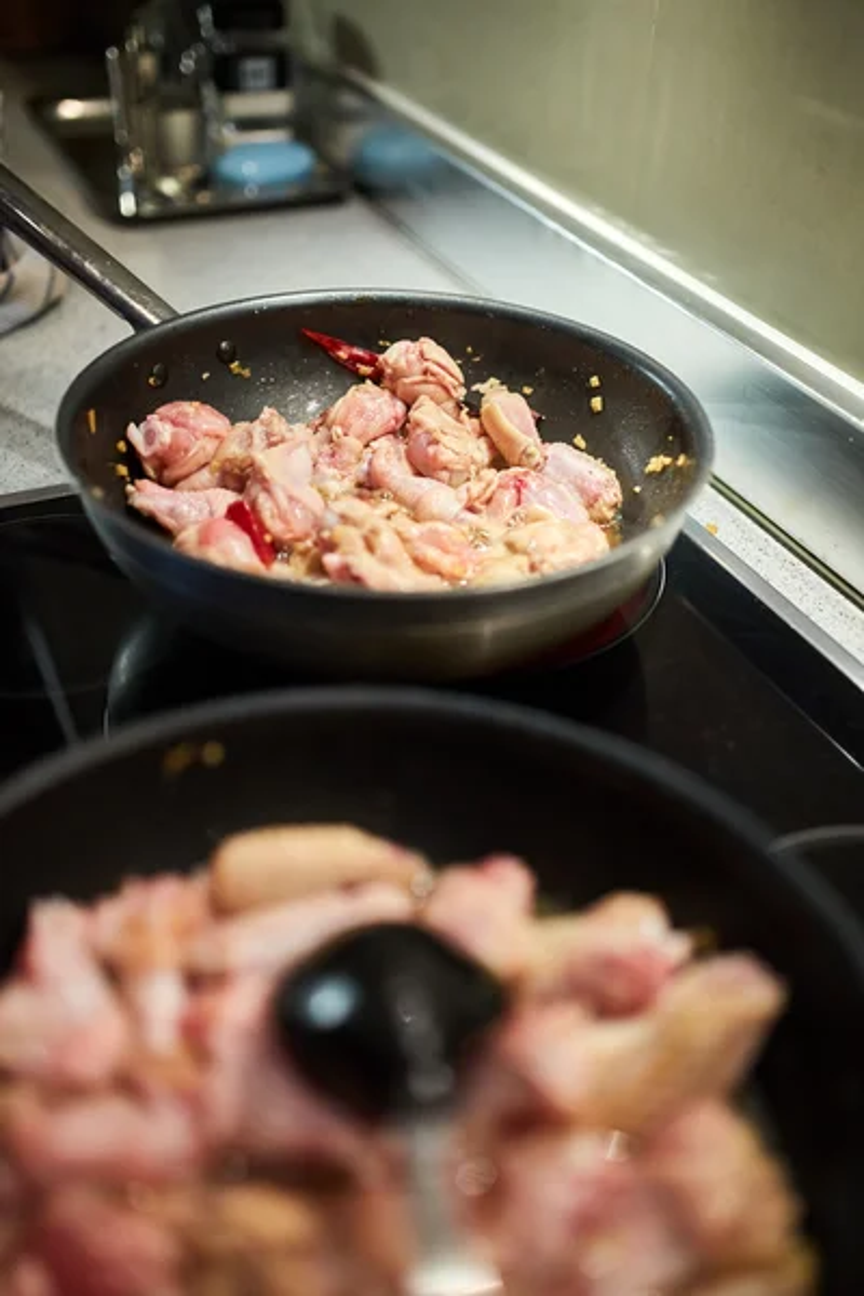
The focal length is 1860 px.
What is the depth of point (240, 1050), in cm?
56.0
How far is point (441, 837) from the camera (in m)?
0.626
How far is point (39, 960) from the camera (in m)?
0.578
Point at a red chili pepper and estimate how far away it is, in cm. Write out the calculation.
Position in the image: (346, 353)
Endpoints: (303, 329), (376, 370)
Apparent size = sqrt((376 - 303)^2 + (370 - 329)^2) = 84 px
Physical size: about 3.9 cm
Distance = focal length * physical size / apparent size = 1860 * 3.9 / 84 = 86.4 cm
